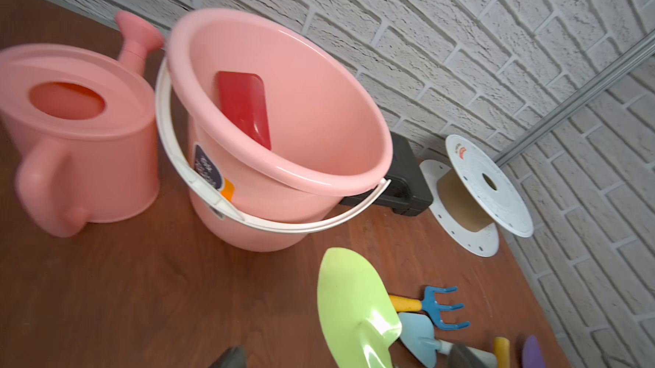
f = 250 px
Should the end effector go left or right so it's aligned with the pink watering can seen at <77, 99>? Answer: left
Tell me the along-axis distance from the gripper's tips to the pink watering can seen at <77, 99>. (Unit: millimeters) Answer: 154
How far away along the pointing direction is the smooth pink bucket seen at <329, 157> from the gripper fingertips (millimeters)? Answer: 284
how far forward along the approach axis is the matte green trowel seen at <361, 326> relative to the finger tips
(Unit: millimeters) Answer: 76
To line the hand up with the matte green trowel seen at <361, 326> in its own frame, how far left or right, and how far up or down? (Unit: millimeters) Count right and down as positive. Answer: 11, 77
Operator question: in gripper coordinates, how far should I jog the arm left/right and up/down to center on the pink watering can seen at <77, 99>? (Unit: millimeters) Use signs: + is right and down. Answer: -218, -75
